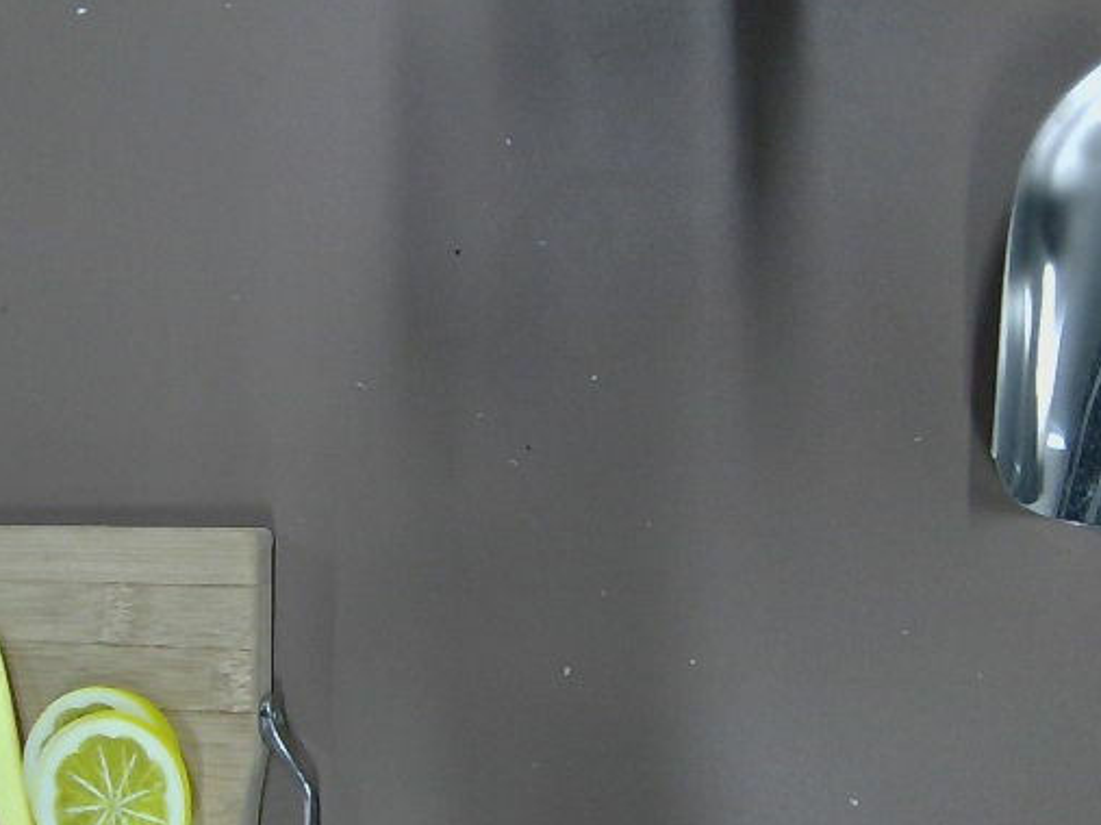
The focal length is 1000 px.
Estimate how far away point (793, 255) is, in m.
0.343
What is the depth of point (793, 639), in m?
0.337
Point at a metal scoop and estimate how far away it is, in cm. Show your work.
Pixel: (1084, 370)
Edges: (1083, 79), (1083, 522)
Apparent size = 522 - 79 = 443 px
Real size: about 13.4 cm
Depth = focal length * real size / apparent size = 1000 * 13.4 / 443 = 30.2 cm
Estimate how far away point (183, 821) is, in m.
0.339
